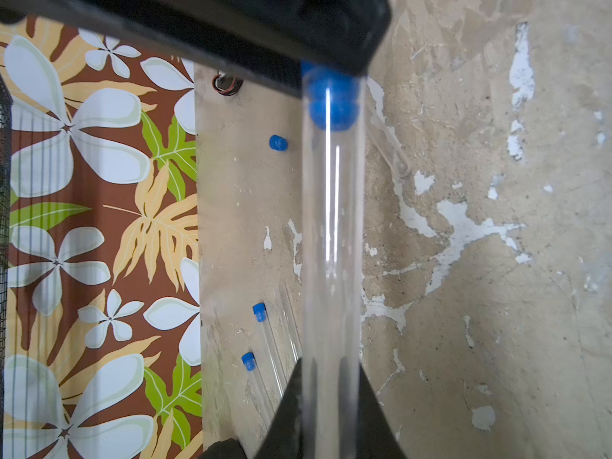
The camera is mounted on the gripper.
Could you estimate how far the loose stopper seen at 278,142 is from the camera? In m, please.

0.308m.

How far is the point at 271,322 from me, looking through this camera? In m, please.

0.345m.

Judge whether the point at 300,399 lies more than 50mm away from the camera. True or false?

True.

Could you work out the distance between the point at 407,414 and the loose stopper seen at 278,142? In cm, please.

27.6cm.

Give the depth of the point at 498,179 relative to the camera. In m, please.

0.139m.

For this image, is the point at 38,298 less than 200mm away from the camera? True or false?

False.

